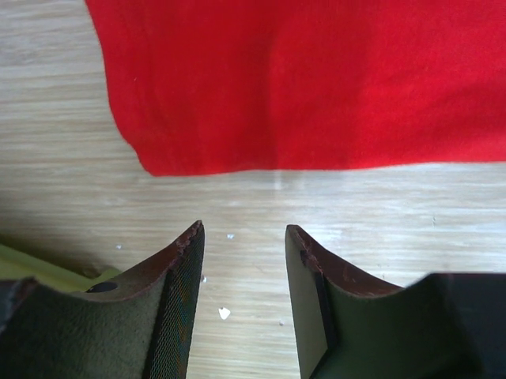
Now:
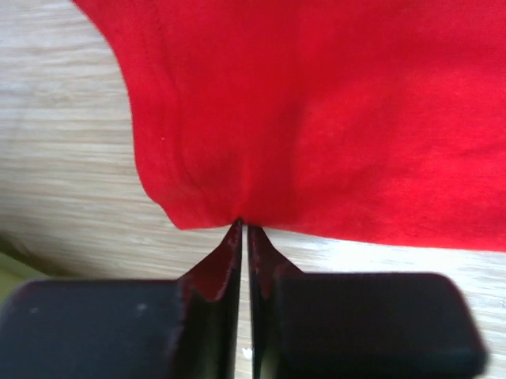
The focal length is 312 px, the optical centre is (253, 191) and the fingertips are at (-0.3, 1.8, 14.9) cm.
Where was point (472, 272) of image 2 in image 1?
[407, 194]
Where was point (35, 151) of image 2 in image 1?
[4, 113]
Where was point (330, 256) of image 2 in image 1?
[291, 194]
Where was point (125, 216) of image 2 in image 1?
[97, 177]
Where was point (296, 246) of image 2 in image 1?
[260, 188]
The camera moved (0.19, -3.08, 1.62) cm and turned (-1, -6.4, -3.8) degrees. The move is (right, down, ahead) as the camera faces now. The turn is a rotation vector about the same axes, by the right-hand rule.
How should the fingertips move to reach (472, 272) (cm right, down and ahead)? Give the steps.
In image 1: (407, 194)
Lens distortion: small
Without the rotation = (407, 194) rotated by (1, 6.4, 3.8) degrees = (453, 201)
Disparity in y = 201 − 272 = -71 px
Pixels from centre = 201 − 191 = 10 px
Depth = (focal length × move down − pixels from centre × move ahead) ÷ disparity = (312 × (-3.08) − 10 × 1.62) ÷ (-71) = (-960.96 − 16.2) ÷ (-71) = -977.16 ÷ (-71) = 13.8 cm
Right of the camera ≈ 9.8 cm
Down from the camera ≈ 3.7 cm
Offset = (right, down, depth) − fingertips = (9.8, 3.7, 13.8) − (-0.3, 1.8, 14.9) = (10.1, 1.9, -1.1) cm
Between the fingers? no
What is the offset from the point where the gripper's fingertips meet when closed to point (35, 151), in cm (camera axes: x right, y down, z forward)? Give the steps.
In image 1: (4, 113)
Lens distortion: small
Without the rotation = (4, 113) rotated by (1, 6.4, 3.8) degrees = (61, 99)
Disparity in y = 99 − 151 = -52 px
Pixels from centre = 99 − 191 = -92 px
Depth = (focal length × move down − pixels from centre × move ahead) ÷ disparity = (312 × (-3.08) − (-92) × 1.62) ÷ (-52) = (-960.96 − (-149.04)) ÷ (-52) = -811.92 ÷ (-52) = 15.6 cm
Right of the camera ≈ -11.1 cm
Down from the camera ≈ -2.0 cm
Offset = (right, down, depth) − fingertips = (-11.1, -2.0, 15.6) − (-0.3, 1.8, 14.9) = (-10.8, -3.8, 0.7) cm
Between the fingers? no
